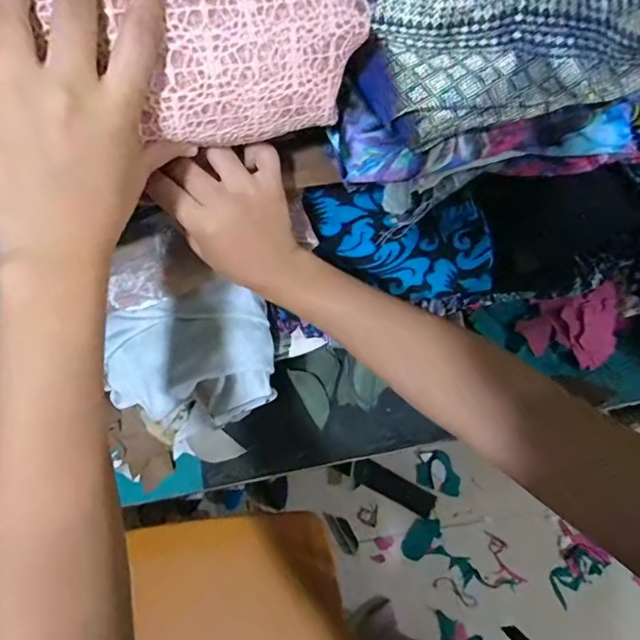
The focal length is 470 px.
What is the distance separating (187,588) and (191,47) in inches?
28.91

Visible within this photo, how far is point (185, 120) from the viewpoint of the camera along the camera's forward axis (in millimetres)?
253

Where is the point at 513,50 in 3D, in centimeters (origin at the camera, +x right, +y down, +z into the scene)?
(11.7, -16.3, 28.4)

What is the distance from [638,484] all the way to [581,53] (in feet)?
0.847

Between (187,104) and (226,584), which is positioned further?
(226,584)

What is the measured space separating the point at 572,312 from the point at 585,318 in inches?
0.95

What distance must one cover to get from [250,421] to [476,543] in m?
0.852

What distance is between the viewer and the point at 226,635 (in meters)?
0.706

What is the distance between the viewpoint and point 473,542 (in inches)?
49.61

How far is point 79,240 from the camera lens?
220 mm

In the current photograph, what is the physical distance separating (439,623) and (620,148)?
122.8 centimetres

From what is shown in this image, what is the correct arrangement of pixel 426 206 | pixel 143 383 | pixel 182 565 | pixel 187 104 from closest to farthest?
pixel 187 104
pixel 426 206
pixel 143 383
pixel 182 565

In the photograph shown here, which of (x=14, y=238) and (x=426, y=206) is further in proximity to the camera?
(x=426, y=206)

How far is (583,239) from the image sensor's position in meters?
0.615

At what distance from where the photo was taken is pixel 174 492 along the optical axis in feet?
2.361

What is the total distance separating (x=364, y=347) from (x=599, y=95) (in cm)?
21.4

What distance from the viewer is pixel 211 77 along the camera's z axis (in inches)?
9.47

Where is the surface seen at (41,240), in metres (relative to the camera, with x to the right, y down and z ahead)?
(-0.127, -0.036, 0.213)

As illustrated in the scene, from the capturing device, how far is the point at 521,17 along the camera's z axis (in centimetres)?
29.0

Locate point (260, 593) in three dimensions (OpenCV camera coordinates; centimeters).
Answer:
(-9.5, 43.4, 74.5)

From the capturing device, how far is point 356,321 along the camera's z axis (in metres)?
0.333

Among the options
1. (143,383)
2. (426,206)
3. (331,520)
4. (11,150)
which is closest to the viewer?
(11,150)

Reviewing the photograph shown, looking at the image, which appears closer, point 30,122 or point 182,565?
point 30,122
